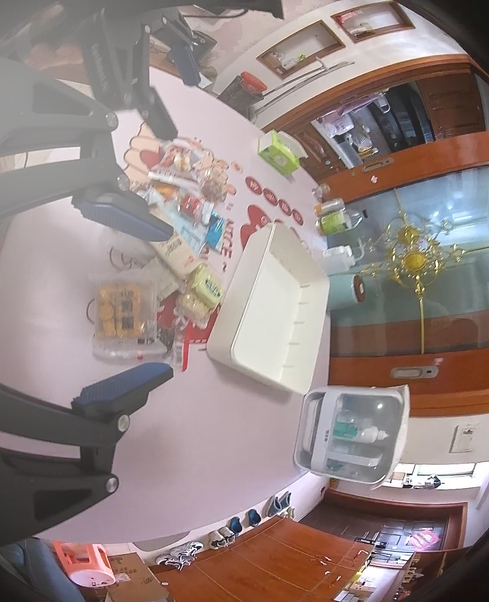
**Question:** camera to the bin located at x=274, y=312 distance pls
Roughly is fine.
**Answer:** It's roughly 54 centimetres from the lens.

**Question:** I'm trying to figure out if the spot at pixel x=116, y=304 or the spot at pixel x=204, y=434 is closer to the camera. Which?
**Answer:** The spot at pixel x=116, y=304, I think.

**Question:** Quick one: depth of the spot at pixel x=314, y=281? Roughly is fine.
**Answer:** Estimated at 60 centimetres.

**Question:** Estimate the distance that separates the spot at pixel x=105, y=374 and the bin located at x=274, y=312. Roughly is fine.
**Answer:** About 39 centimetres.

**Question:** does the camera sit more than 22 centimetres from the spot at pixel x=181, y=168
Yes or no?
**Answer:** yes

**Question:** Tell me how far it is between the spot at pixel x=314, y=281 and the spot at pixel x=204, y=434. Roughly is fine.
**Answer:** It's about 46 centimetres.

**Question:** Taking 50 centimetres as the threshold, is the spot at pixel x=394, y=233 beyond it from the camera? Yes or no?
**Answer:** yes

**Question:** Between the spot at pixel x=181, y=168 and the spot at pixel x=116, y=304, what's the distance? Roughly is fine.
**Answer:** Best guess: 26 centimetres.

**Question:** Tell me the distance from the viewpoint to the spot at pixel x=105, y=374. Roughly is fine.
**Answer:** 29 centimetres or so.

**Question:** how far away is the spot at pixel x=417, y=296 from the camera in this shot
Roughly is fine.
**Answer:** Around 54 centimetres.

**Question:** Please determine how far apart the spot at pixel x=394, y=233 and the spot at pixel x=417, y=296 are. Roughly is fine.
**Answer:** Approximately 24 centimetres.

